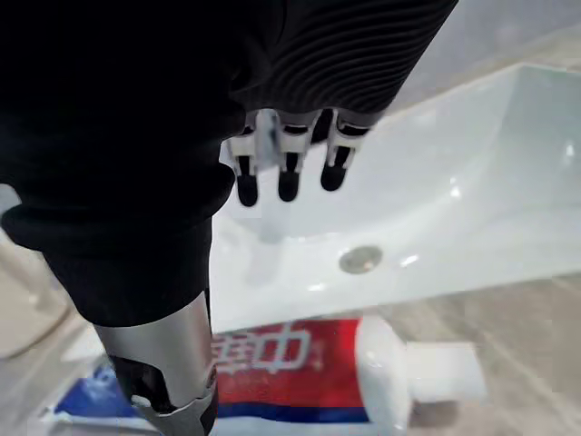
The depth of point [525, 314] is 12.6 cm.
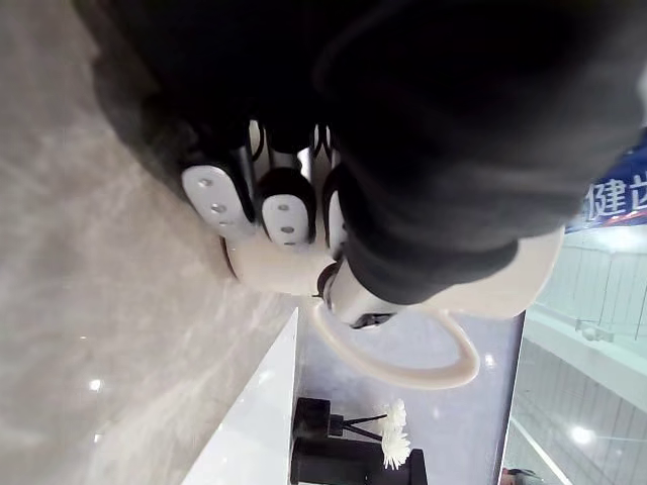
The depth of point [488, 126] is 5.1 cm.
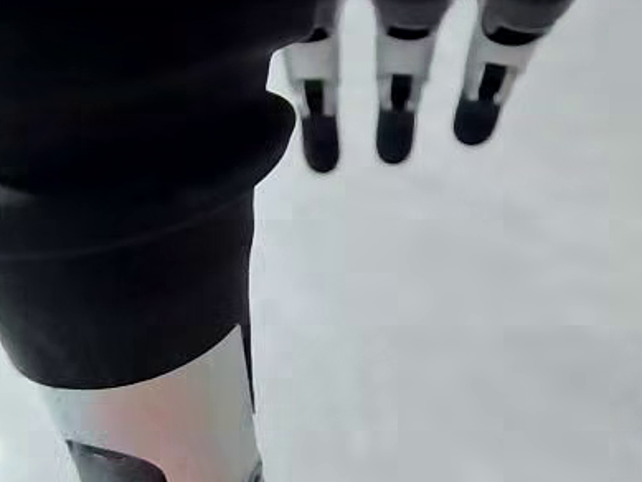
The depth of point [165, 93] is 4.9 cm.
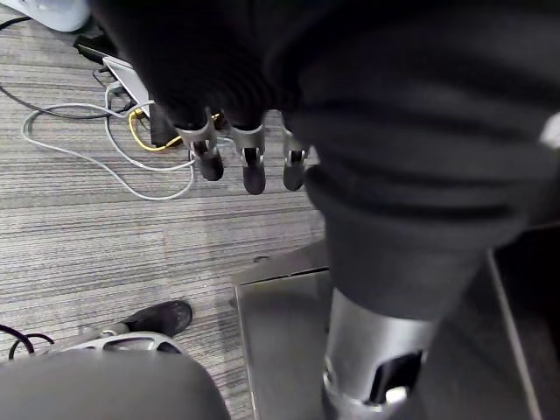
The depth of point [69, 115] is 59.8 cm.
